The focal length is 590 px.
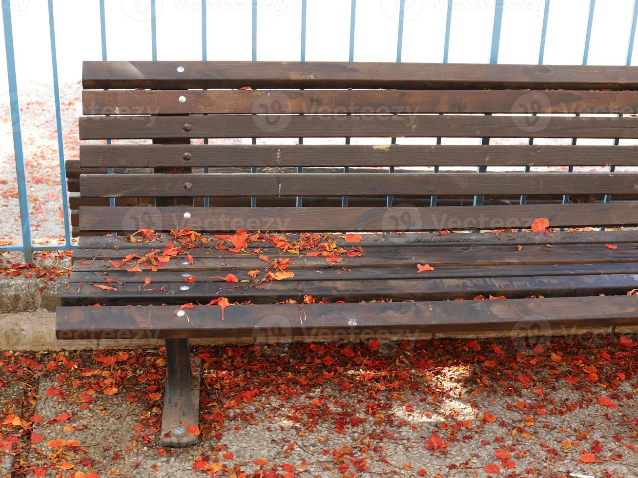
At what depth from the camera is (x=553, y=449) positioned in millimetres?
2145

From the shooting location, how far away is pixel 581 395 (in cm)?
250

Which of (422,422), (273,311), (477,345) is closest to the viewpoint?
(273,311)

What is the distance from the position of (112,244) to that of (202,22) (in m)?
1.08

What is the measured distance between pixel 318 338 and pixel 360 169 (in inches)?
37.7

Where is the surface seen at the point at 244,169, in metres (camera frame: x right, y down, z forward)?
(-0.35, -0.33, 2.79)

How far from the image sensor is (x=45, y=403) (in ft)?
7.63

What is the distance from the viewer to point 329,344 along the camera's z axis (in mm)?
2830

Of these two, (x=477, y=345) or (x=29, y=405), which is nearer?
(x=29, y=405)

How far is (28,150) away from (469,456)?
22.6 ft

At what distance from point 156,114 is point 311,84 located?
65 centimetres

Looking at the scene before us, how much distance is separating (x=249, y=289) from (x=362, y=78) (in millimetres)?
1054

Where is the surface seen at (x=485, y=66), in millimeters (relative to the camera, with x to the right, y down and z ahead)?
(715, -742, 2572)

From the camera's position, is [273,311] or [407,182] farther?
[407,182]

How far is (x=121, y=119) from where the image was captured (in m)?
2.32

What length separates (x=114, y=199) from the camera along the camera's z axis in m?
2.46

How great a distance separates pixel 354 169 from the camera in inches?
125

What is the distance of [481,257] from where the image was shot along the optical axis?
2.33m

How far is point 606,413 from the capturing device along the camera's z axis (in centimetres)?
237

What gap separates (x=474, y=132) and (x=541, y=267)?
650 millimetres

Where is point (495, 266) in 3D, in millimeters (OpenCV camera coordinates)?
(674, 106, 2289)

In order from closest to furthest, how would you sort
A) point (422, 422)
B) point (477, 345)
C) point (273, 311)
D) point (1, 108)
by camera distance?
point (273, 311) → point (422, 422) → point (477, 345) → point (1, 108)

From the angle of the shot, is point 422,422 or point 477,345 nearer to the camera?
point 422,422
